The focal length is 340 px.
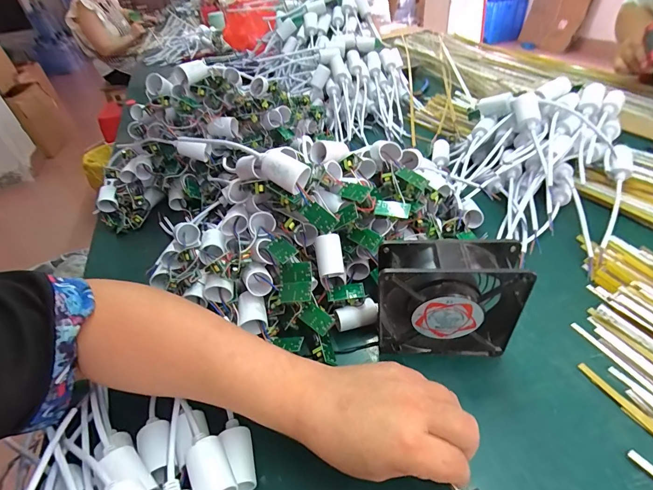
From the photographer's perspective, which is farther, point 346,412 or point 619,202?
point 619,202

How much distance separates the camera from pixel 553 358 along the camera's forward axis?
0.329 meters

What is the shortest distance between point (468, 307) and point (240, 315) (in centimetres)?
21.7

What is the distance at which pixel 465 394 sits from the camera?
317 millimetres

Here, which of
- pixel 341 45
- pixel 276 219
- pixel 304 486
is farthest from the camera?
pixel 341 45

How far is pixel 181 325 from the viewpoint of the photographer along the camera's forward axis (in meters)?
0.272

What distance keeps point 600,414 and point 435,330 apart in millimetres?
148

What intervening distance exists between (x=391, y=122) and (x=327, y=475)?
2.181ft

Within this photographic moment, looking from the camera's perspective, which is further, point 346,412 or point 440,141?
point 440,141

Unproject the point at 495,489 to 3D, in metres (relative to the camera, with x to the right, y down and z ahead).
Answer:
(0.127, 0.185, 0.259)

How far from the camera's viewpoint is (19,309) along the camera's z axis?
0.801ft

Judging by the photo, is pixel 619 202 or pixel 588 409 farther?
pixel 619 202

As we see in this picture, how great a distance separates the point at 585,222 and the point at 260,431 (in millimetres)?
457

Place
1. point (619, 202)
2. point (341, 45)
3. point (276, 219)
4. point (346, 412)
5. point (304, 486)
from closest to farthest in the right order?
point (346, 412) < point (304, 486) < point (276, 219) < point (619, 202) < point (341, 45)

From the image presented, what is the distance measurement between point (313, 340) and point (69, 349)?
0.202 m

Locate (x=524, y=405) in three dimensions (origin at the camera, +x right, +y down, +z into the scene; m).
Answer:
(0.175, 0.142, 0.303)

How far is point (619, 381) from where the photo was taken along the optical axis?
30.7cm

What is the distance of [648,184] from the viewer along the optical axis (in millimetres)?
464

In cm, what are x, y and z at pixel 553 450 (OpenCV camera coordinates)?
(18.2, 16.4, 27.4)

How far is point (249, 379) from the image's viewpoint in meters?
0.252

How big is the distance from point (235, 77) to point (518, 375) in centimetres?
55.6

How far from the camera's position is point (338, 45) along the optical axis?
0.756 meters

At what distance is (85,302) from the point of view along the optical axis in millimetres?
265
